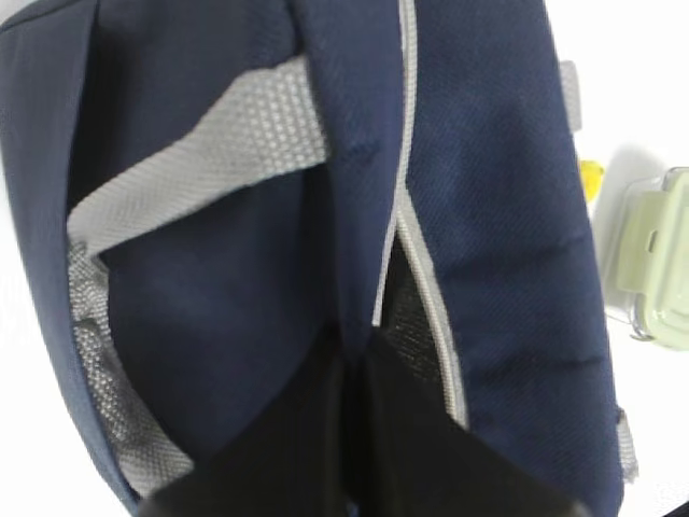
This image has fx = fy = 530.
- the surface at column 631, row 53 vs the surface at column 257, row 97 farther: the surface at column 631, row 53
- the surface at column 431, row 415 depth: 81 millimetres
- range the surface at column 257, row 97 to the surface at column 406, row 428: 63 millimetres
